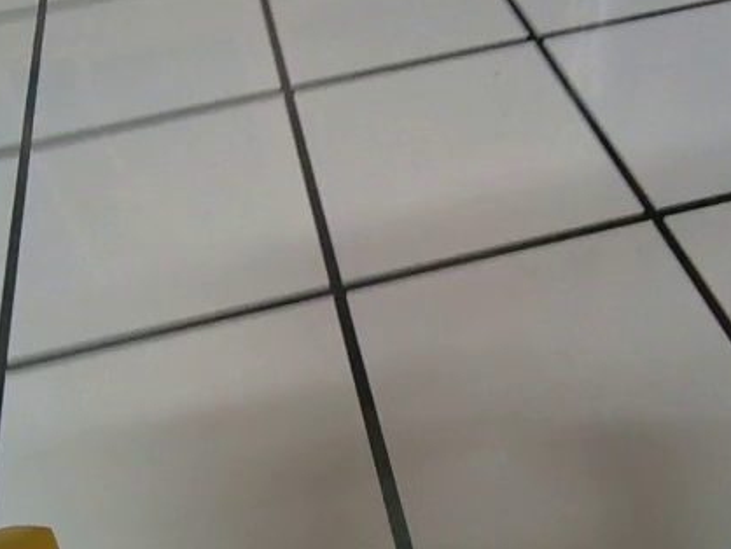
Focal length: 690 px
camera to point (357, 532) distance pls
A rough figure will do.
0.16 metres from the camera.
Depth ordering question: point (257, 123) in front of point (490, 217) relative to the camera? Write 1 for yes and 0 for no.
0
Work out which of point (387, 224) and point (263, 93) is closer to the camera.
The closer one is point (387, 224).
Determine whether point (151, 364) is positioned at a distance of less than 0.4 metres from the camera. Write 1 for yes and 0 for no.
1
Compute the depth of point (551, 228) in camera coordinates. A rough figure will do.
Looks like 0.21 metres.
